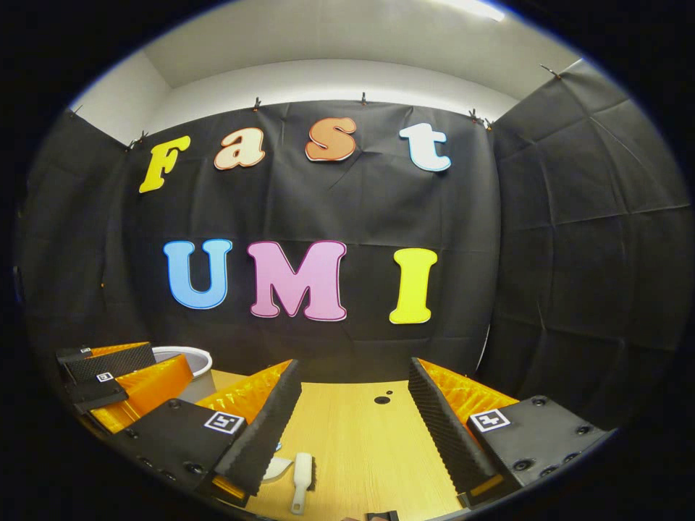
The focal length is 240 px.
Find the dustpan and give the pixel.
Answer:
(278, 469)

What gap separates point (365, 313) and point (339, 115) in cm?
74.2

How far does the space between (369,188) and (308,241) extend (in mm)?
251

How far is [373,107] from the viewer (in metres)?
0.68

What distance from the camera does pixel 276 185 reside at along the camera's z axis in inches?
26.11

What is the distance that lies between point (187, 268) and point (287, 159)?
51.3 centimetres

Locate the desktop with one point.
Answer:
(365,449)

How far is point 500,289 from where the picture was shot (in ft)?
2.13

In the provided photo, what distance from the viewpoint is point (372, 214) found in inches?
26.53

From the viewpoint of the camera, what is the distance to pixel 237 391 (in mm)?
85

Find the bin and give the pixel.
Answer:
(192, 356)

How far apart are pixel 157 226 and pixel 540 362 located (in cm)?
132.8

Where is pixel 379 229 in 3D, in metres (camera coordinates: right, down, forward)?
(0.093, -0.104, 0.677)

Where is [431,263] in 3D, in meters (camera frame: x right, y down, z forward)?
(0.249, 0.006, 0.681)

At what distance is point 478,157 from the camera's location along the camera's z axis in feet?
2.13

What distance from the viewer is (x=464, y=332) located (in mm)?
680

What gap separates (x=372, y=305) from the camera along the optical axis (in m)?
0.68
